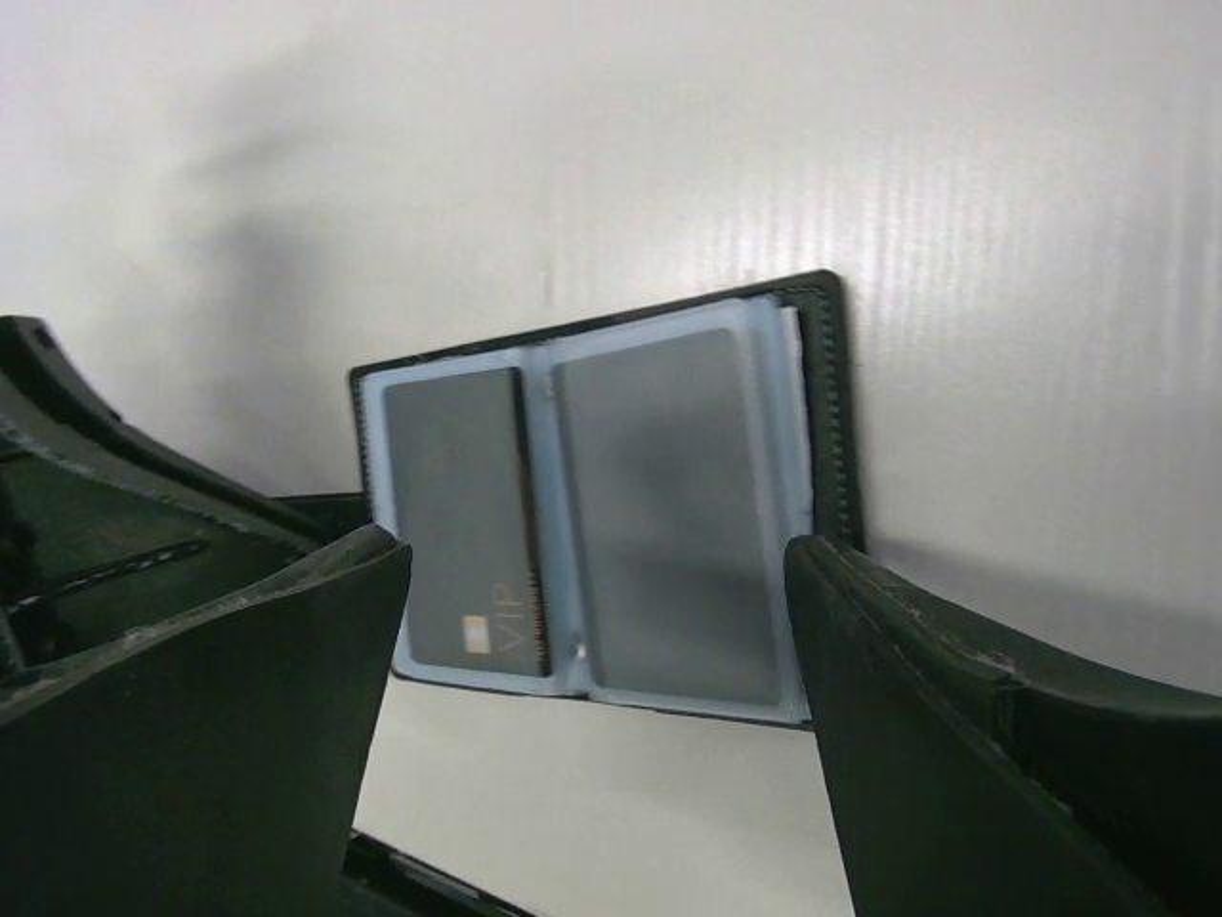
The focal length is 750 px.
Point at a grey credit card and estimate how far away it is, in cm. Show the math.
Position in the image: (455, 430)
Edges: (451, 378), (480, 668)
Span in the image = √((480 - 451)² + (668 - 378)²) = 291 px
Real span ≈ 8.5 cm
Distance from the camera = focal length × real span / span in the image = 750 × 8.5 / 291 = 21.9 cm
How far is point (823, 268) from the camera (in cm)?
16.9
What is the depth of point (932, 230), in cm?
15.7
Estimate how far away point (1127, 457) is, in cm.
14.2
